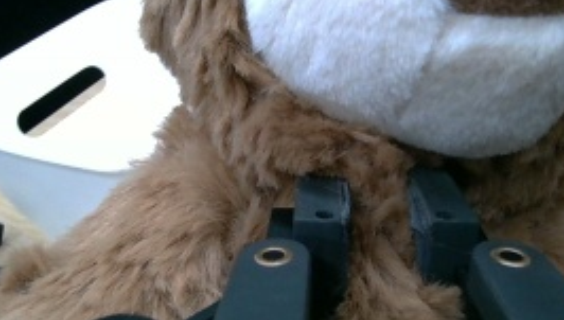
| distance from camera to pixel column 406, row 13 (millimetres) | 81 |
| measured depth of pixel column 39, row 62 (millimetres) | 382 |
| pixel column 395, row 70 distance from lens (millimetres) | 84 |
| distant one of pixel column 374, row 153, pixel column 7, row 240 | pixel column 7, row 240 |
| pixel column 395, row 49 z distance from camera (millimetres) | 83 |
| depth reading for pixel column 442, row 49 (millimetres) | 80 |
